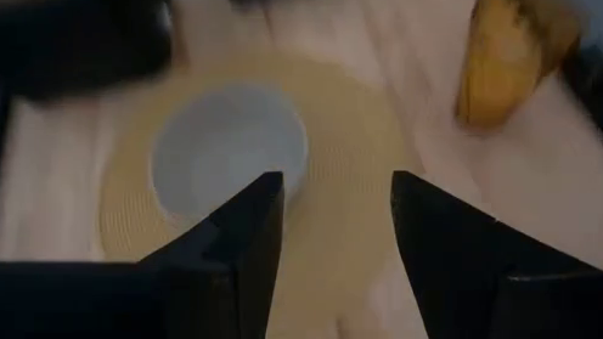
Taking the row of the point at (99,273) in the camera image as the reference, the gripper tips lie above it.
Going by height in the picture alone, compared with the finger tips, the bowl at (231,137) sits higher.
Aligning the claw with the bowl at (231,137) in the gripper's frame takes 11 centimeters to the left and 12 centimeters down.
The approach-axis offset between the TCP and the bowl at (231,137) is 35 centimeters.
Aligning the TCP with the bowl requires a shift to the left.
